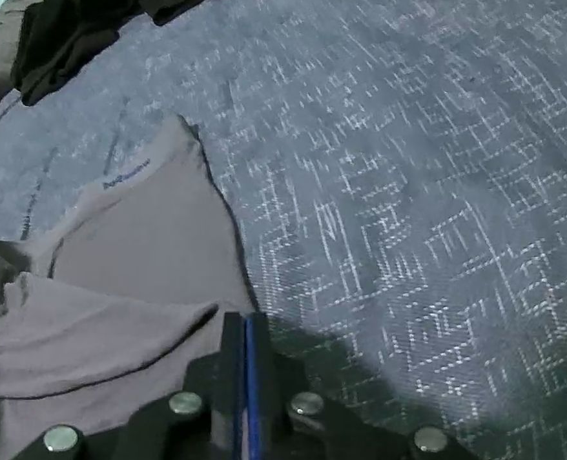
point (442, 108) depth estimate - 0.170 m.
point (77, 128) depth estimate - 0.383 m.
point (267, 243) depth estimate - 0.179 m.
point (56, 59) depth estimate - 0.534 m.
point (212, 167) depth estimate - 0.227 m.
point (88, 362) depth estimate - 0.179 m.
